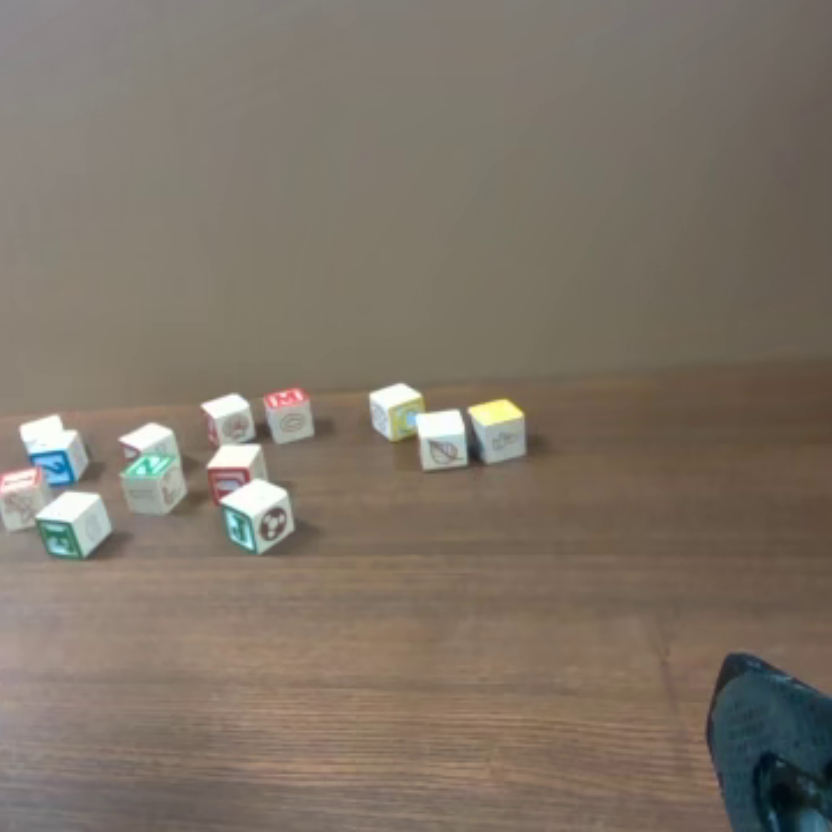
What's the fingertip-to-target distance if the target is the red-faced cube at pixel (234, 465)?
0.401 m

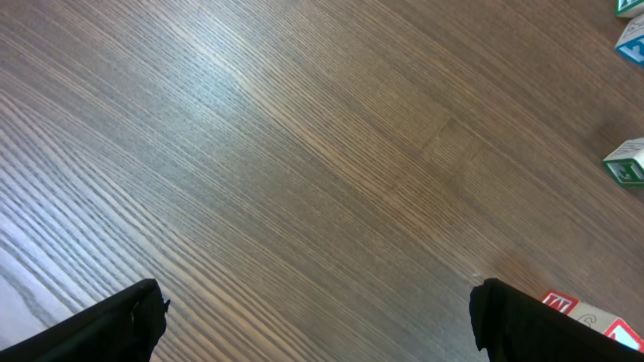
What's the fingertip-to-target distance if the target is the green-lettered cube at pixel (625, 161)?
0.312 m

